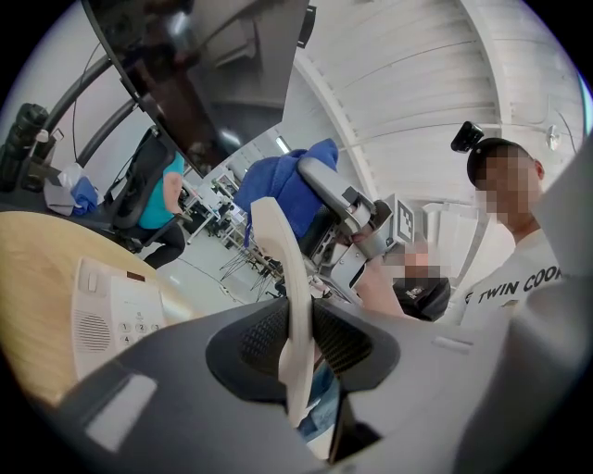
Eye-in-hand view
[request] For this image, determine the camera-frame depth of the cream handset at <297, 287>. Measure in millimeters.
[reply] 106 millimeters
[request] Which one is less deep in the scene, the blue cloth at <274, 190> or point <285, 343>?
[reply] point <285, 343>
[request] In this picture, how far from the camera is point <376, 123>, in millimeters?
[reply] 1390 millimeters
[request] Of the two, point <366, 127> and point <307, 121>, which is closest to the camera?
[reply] point <366, 127>
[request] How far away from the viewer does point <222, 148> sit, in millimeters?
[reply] 682 millimeters
